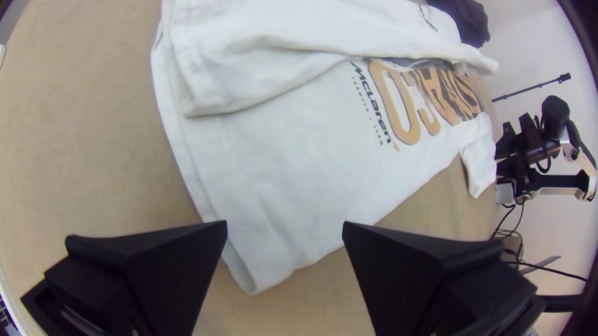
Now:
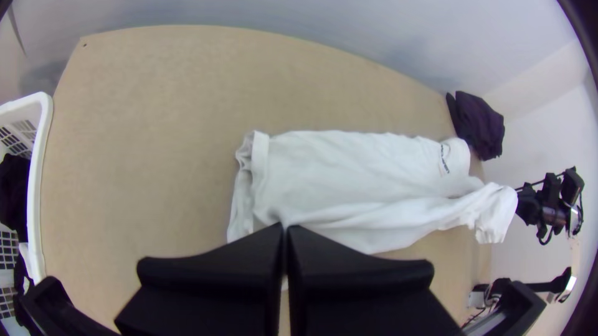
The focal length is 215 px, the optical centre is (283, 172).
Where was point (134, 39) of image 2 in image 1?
out of view
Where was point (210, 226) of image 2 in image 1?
[129, 56]
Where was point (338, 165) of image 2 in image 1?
out of view
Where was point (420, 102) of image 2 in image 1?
out of view
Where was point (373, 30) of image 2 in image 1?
out of view
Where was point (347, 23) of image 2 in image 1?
out of view
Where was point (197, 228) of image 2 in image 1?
[114, 62]
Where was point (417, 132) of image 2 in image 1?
out of view
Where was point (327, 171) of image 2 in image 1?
out of view
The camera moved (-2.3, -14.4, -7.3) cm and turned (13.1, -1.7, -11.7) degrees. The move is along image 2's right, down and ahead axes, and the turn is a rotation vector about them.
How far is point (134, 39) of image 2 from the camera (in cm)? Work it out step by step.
Match in image 1: out of view, so can't triangulate
Estimated depth ~ 22.8 cm
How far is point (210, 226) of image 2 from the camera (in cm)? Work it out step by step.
Match in image 1: (129, 56)
Lens distortion: too large to triangulate
Estimated depth ~ 21.7 cm
